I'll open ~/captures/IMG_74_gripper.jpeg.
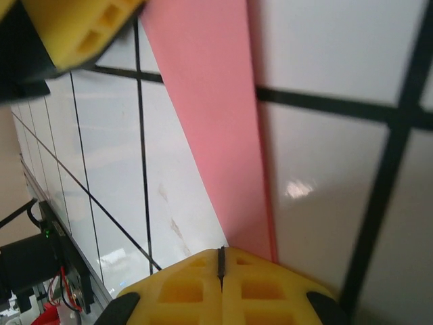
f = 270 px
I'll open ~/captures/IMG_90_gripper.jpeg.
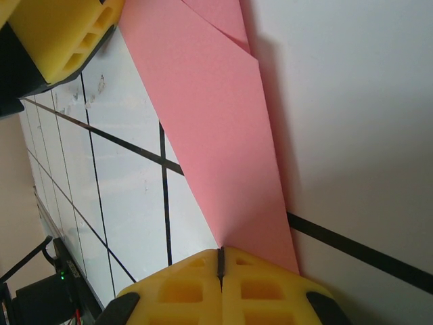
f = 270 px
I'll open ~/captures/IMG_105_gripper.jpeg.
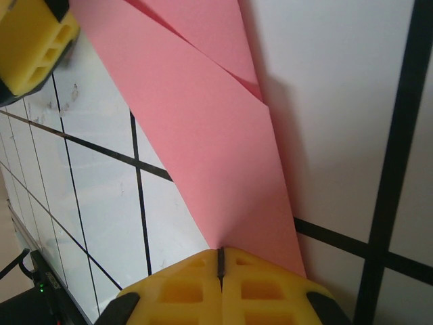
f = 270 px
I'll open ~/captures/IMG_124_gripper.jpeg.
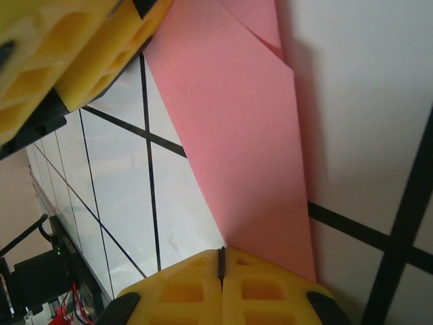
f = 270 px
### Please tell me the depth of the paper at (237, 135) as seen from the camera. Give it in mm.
77 millimetres

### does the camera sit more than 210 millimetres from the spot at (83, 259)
Yep

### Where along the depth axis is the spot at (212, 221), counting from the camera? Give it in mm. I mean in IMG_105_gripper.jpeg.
93 millimetres

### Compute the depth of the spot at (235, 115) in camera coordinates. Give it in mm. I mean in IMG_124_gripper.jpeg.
76 millimetres

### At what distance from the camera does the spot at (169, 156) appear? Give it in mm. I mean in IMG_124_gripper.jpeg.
111 millimetres

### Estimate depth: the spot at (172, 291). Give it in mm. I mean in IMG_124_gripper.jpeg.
71 millimetres

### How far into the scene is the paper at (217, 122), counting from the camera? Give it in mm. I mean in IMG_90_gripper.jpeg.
81 millimetres

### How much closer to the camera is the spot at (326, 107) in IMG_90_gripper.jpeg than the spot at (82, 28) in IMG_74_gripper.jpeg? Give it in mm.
23 millimetres

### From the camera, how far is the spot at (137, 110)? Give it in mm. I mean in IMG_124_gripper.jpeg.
122 millimetres

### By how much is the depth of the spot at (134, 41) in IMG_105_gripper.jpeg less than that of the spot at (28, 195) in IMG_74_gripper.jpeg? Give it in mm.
505 millimetres

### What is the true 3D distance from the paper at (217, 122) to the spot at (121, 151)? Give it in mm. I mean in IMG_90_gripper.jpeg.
88 millimetres

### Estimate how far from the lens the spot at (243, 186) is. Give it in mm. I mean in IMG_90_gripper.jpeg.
80 millimetres

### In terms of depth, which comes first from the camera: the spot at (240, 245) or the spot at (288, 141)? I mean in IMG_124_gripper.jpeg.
The spot at (288, 141)

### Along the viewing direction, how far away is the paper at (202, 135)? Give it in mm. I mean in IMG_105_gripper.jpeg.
84 millimetres

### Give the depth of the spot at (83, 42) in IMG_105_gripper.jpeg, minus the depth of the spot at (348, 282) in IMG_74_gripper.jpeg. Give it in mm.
70 millimetres

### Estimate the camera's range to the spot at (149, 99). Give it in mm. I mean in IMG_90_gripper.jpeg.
115 millimetres

